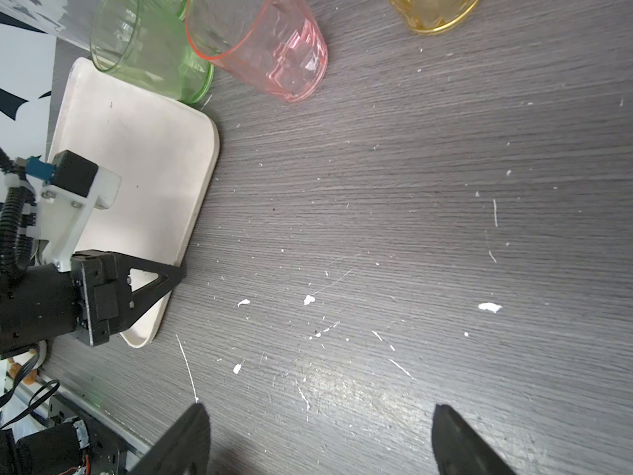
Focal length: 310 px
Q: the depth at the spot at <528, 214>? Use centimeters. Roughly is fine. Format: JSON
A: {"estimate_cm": 19}
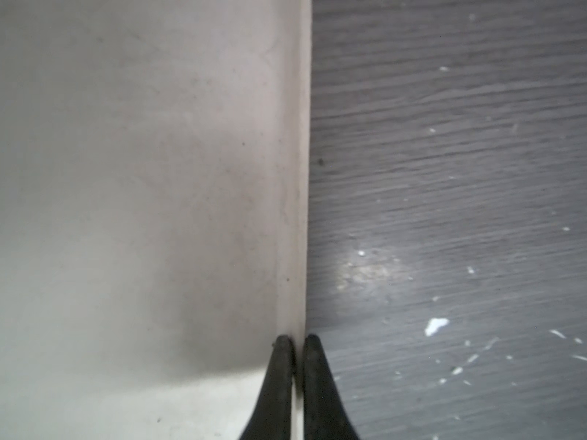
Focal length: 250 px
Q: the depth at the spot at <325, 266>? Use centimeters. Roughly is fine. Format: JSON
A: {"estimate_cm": 9}
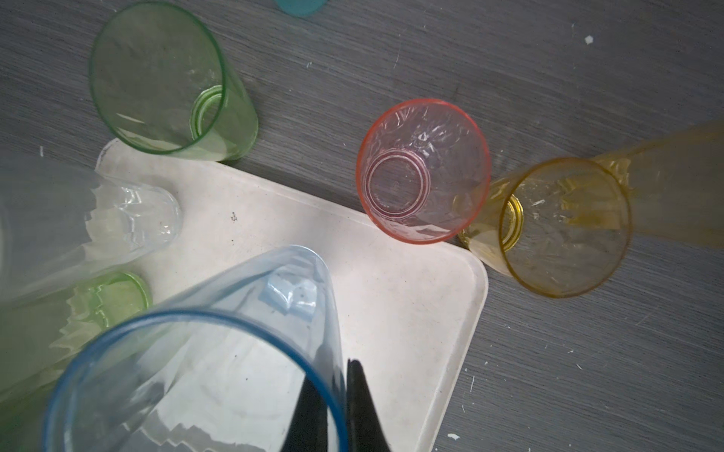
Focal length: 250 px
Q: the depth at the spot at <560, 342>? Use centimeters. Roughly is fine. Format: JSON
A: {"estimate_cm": 26}
